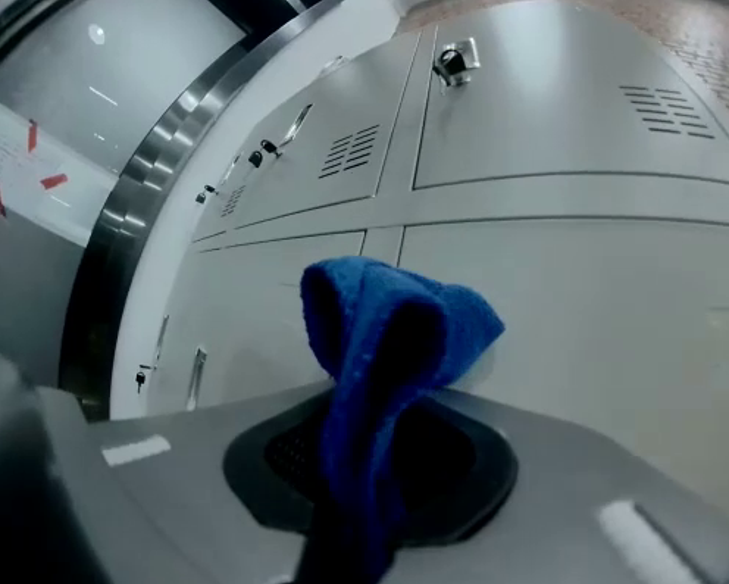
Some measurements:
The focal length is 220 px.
Out of the point at (194, 216) and the point at (243, 408), which is closer in? Answer in a sentence.
The closer one is the point at (243, 408).
How far away from the viewer does the point at (498, 297) sit? Answer in a sentence.
It's 0.099 m away.
What's the distance to the point at (491, 337) from the camera position? Answer in a sentence.
That's 0.096 m.
From the camera, how far is the point at (438, 174)? Tell me briefly.
Somewhere near 0.138 m.
Who's farther from the camera here, the point at (371, 184) or the point at (277, 118)? Answer in a sentence.
That would be the point at (277, 118).
How much is the distance from the point at (438, 174) to the point at (194, 216)? Tell me briefly.
Close to 0.672 m.
